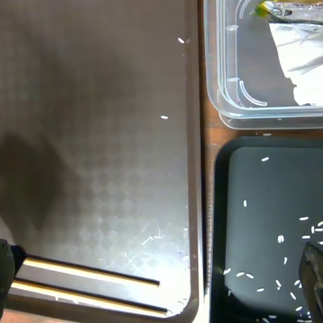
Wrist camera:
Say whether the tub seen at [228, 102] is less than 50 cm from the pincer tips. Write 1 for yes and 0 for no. 1
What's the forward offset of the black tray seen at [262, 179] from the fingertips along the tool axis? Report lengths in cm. 16.2 cm
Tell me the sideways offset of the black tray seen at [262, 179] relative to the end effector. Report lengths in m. 0.099 m to the right
